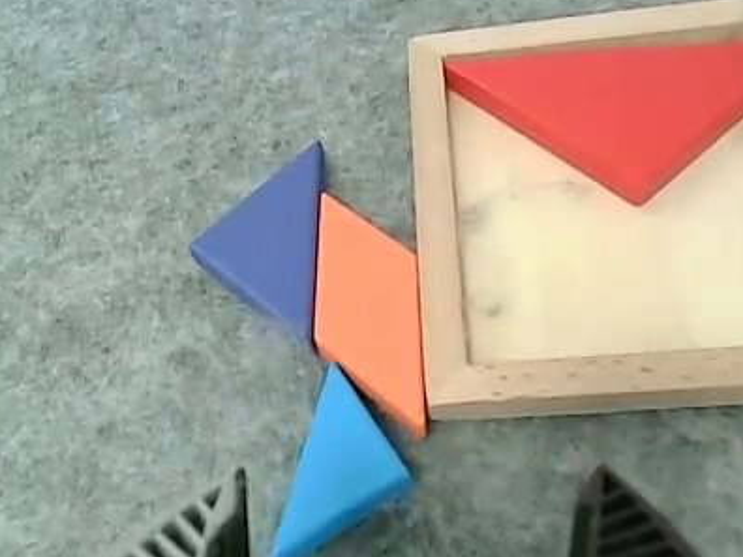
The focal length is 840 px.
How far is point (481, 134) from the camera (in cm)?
23.2
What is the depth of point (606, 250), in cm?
20.5
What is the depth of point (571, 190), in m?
0.216
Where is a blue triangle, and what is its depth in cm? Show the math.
Location: (338, 479)
Opposite edges: (297, 463), (402, 496)
Size in pixels = sqrt((402 - 297)^2 + (496 - 463)^2) = 110 px
Real size ≈ 2.4 cm
Depth = focal length * real size / size in pixels = 840 * 2.4 / 110 = 18.3 cm
